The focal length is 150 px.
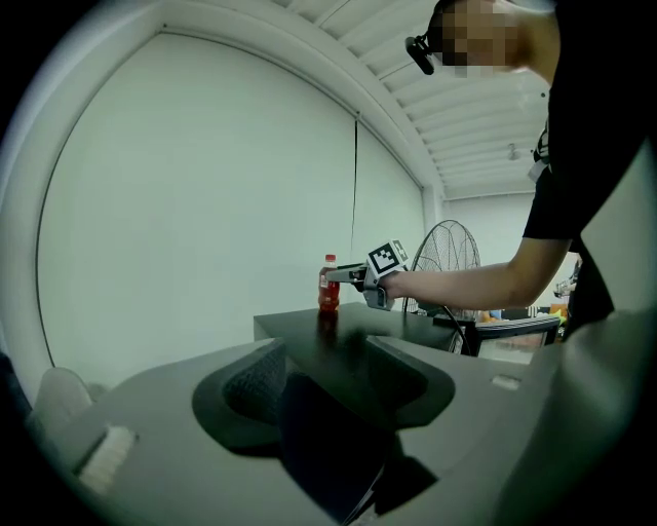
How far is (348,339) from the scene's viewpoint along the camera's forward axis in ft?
0.808

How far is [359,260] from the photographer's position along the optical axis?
1.145 metres

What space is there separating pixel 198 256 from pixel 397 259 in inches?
26.75

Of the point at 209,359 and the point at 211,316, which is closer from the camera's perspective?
the point at 209,359

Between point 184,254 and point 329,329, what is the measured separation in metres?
0.598

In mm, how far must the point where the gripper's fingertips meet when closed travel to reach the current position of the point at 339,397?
74

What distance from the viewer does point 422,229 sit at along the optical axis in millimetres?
2190

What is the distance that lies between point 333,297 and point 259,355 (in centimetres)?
34.7

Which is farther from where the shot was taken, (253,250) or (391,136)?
(391,136)

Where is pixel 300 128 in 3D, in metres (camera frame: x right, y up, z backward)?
(-0.172, 0.808, -0.759)

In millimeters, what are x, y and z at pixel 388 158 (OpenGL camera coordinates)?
(669, 1160, -1481)

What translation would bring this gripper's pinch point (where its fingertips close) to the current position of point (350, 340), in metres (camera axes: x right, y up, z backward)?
(0.029, -0.078, -0.132)

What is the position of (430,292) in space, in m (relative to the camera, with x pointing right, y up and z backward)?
(0.212, -0.062, -0.285)

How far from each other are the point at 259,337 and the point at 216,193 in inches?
23.30

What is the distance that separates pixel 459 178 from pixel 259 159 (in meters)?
3.378

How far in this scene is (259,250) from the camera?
668 millimetres

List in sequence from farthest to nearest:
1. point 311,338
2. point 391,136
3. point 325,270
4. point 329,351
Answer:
point 391,136, point 325,270, point 311,338, point 329,351

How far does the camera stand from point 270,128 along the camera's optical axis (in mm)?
643

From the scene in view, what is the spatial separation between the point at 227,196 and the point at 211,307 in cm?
46.8

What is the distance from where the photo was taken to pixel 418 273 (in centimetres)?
30.9

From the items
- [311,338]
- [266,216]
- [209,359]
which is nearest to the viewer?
[209,359]

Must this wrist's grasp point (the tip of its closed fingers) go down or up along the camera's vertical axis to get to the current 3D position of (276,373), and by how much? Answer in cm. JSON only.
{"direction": "down", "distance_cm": 1.9}

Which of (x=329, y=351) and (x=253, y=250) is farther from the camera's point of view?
(x=253, y=250)

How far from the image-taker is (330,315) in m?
0.374

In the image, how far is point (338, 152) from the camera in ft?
3.190

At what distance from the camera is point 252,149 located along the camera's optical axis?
0.599m

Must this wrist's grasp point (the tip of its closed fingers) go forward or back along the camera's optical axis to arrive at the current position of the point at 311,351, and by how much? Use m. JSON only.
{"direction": "forward", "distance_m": 0.091}
